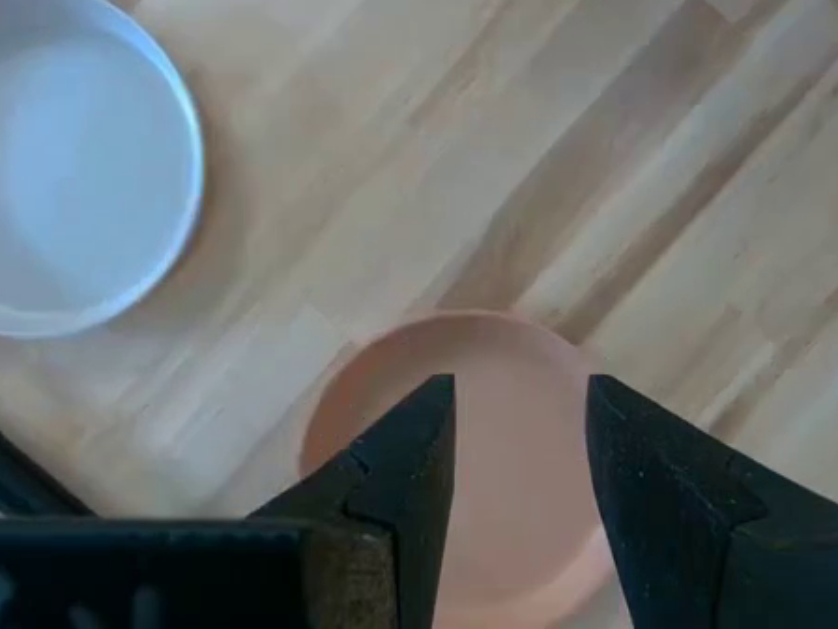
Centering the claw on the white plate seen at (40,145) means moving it 25 centimeters to the left and 2 centimeters up.
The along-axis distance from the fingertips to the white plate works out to 24 centimeters.
